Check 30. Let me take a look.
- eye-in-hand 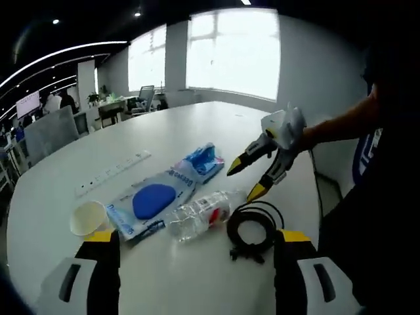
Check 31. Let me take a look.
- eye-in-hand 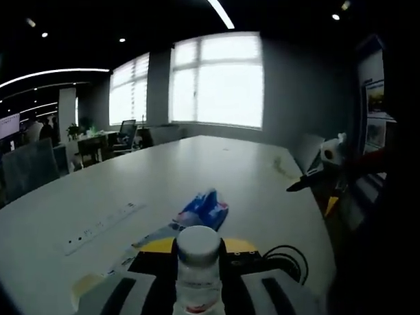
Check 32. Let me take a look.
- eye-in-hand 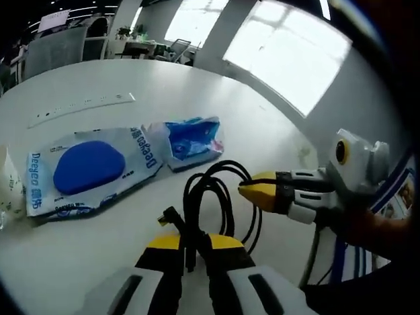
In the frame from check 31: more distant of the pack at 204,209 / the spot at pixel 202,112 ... spot at pixel 202,112
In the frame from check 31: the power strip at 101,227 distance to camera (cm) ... 27.2
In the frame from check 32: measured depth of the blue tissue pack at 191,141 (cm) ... 24.6
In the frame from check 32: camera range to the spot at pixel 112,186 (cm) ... 15.2
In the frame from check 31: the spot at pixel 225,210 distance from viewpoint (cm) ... 39.3
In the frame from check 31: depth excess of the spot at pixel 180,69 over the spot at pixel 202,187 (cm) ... 187.6
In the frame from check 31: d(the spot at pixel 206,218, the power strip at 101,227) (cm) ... 28.8
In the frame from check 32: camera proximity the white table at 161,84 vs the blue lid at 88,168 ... blue lid
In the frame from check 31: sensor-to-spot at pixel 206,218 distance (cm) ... 34.6
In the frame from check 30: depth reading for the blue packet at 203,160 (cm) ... 36.4
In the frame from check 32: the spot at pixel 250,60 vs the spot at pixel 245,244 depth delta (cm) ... 168.4
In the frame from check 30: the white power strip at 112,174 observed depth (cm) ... 35.9
